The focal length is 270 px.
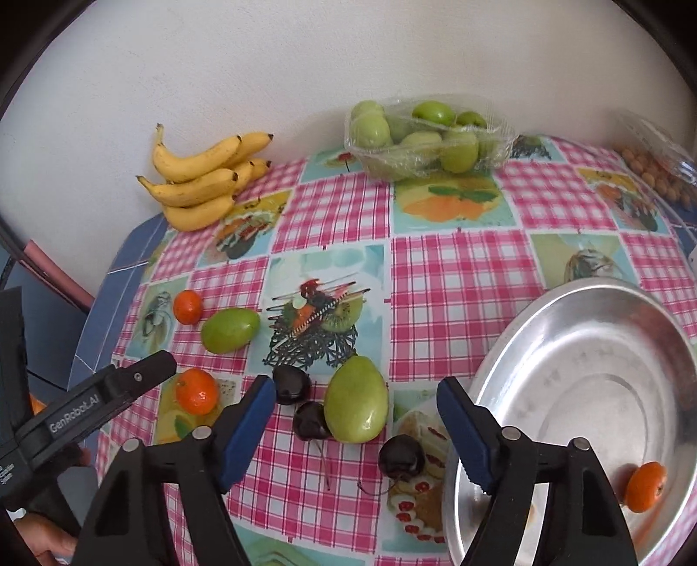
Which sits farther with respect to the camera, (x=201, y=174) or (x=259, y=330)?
(x=201, y=174)

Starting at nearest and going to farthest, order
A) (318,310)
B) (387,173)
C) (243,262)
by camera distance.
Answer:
(318,310) → (387,173) → (243,262)

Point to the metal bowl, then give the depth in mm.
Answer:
(545, 331), 143 mm

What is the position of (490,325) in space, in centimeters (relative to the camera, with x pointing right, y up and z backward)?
(9.8, -1.4, -17.3)

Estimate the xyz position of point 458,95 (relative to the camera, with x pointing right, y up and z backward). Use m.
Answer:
(0.140, 0.283, -0.254)

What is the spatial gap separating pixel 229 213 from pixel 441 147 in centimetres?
30.1

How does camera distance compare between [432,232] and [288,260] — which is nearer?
[432,232]

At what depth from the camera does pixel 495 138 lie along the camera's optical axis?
0.201 meters

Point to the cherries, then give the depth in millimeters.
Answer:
(312, 420), 160 millimeters

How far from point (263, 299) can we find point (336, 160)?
0.227 metres

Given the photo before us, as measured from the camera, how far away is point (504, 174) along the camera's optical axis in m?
0.241

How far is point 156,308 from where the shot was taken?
0.298 meters

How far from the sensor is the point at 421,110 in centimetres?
22.9

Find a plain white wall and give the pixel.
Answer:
(305, 65)

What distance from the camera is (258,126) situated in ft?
1.063

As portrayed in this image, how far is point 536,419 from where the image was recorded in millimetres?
133

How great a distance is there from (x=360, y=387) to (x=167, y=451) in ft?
0.353

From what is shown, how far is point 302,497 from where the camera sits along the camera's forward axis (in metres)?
0.151

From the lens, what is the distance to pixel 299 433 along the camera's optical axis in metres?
0.161

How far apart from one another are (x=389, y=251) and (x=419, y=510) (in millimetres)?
201

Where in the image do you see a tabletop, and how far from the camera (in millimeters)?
[458,261], 204 millimeters
